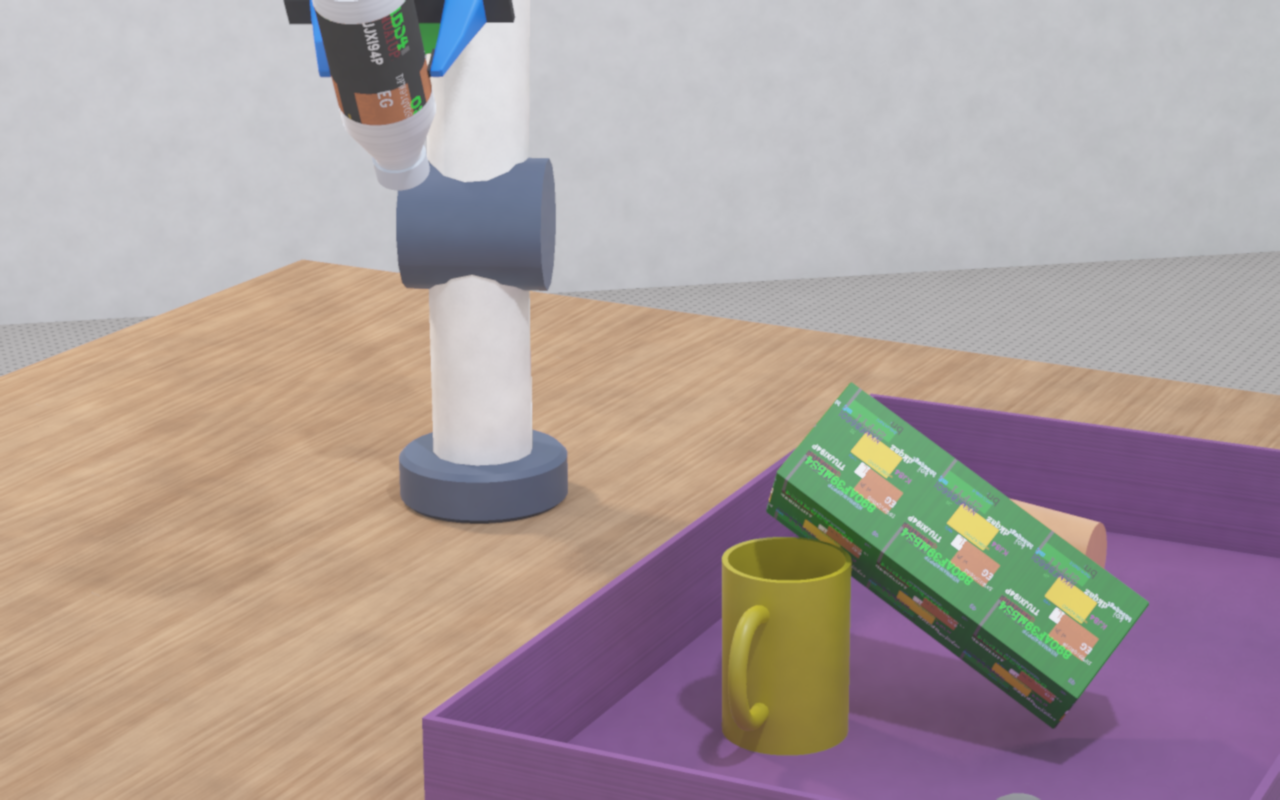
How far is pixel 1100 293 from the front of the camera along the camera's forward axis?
199.56 inches

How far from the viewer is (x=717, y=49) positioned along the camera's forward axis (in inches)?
197.67

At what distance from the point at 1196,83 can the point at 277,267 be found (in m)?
1.758

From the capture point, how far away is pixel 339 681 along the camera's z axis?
161.4 centimetres

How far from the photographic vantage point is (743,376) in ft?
7.179

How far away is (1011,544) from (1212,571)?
1.059 ft

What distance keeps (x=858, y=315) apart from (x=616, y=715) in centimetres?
342.0

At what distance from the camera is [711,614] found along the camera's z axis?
1.681 m

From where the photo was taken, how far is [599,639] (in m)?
1.543

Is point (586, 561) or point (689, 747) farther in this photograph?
point (586, 561)

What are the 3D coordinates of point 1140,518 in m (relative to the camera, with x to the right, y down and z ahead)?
(0.330, 0.078, 1.824)

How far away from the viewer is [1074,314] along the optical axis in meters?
4.935

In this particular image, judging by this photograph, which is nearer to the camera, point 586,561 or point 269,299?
point 586,561

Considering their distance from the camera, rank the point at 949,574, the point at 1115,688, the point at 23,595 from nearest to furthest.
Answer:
1. the point at 949,574
2. the point at 1115,688
3. the point at 23,595

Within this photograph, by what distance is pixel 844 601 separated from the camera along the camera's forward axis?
1498 millimetres

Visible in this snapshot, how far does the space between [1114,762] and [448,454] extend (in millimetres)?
572

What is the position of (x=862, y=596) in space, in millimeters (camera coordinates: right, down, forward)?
(139, 123, 1729)
